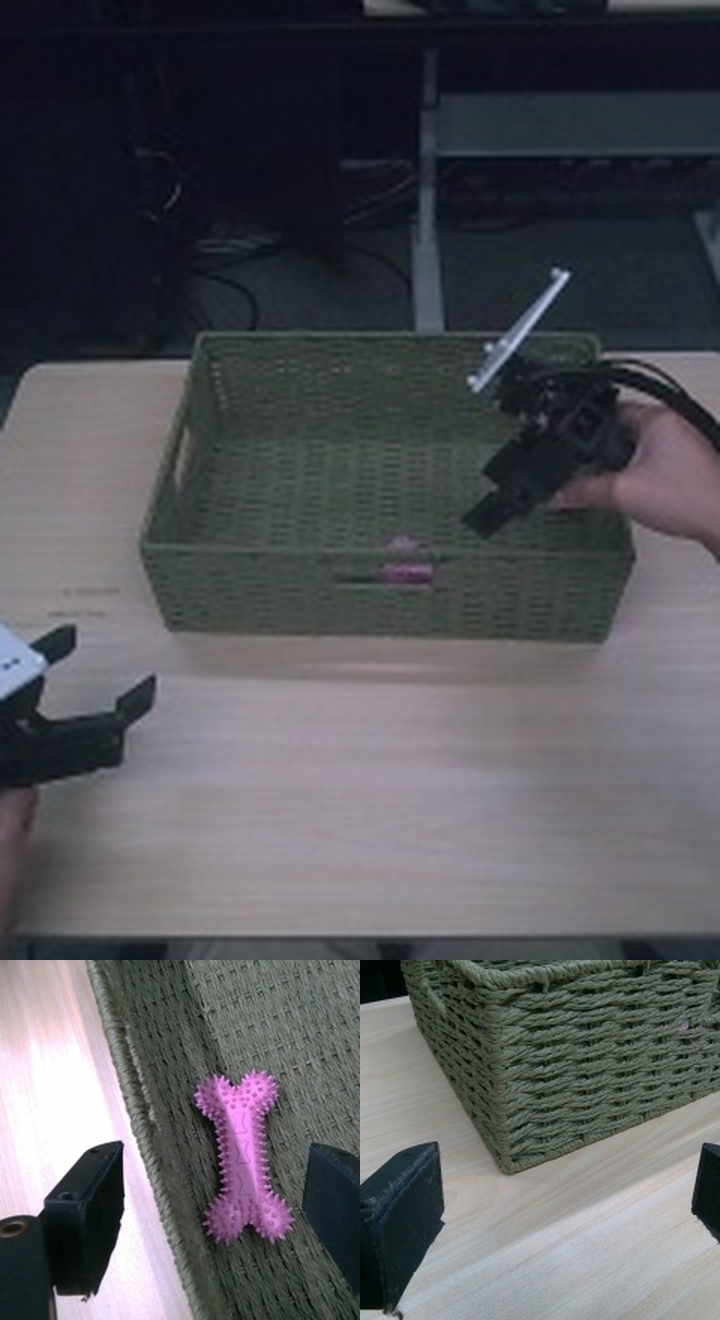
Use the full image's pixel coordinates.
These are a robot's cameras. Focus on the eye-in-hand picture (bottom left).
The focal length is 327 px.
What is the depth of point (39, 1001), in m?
0.31
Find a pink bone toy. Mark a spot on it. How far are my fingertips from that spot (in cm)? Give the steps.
Where the fingertips would meet: at (208, 1159), depth ≈ 11.2 cm
Pink bone toy: at (243, 1157), depth ≈ 21.8 cm
Forward = object depth − fingertip depth = 21.8 − 11.2 = 10.6 cm
Right of the fingertips ≈ 3.2 cm
Down from the fingertips ≈ 0.5 cm
Distance = √(forward² + right² + down²) = √(10.6² + 3.2² + 0.5²) = 11.1 cm
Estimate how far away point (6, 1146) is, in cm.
28.4
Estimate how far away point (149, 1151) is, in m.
0.14
